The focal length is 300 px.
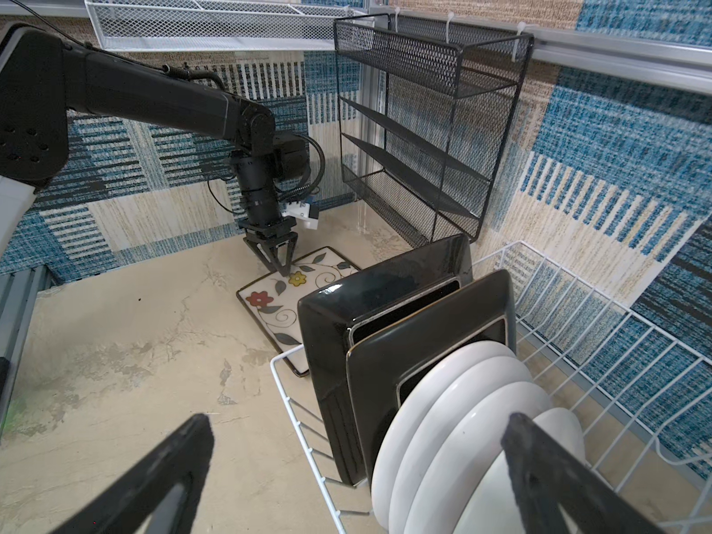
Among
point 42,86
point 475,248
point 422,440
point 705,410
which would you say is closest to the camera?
point 422,440

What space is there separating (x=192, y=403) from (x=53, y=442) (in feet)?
0.511

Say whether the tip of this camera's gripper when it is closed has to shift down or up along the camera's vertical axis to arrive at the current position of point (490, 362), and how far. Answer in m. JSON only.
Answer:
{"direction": "down", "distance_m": 0.029}

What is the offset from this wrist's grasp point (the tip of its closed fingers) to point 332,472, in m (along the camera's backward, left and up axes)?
(-0.265, 0.027, -0.179)

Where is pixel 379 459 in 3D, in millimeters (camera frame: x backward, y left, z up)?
(-244, -19, -145)

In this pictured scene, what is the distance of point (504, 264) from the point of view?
559 mm

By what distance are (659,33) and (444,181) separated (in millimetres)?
324

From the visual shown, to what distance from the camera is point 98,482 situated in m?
0.345

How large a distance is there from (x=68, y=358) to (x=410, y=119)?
73.5 cm

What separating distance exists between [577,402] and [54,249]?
3.065 feet

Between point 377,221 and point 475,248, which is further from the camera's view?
point 377,221

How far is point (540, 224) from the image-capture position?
0.484 metres

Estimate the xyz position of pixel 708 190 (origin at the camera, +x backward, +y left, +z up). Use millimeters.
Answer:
(-313, -375, 77)

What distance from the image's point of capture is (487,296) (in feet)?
0.953

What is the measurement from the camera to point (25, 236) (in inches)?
22.05

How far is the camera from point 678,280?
356 mm

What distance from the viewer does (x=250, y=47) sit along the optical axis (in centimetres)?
52.4

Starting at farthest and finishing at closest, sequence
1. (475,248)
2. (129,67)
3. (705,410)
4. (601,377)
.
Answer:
(475,248) → (601,377) → (705,410) → (129,67)

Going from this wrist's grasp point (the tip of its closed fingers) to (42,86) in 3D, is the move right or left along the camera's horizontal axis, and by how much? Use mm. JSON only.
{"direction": "left", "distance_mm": 266}

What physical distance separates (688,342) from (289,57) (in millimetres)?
780

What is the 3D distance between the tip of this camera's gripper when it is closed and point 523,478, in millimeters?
49

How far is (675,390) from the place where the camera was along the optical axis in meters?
0.385

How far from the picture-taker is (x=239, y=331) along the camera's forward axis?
0.500 m

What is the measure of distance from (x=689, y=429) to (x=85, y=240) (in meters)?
1.033

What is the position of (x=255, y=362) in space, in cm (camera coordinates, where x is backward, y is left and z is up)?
(-46.0, 15.2, -13.6)

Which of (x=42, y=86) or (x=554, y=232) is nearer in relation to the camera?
(x=42, y=86)

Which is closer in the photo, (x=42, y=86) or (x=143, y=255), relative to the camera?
(x=42, y=86)
